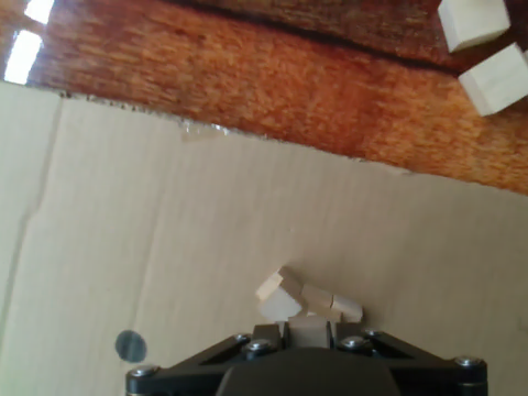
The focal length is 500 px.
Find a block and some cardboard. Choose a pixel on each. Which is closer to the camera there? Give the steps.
Block: pixel (499, 81), depth ≈ 29.4 cm
Cardboard: pixel (169, 218), depth ≈ 33.1 cm
Comparison: 29.4 < 33.1
Closer to the camera: block
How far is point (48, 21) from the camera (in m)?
0.335
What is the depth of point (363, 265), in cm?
32.7
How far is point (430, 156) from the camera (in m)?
0.327
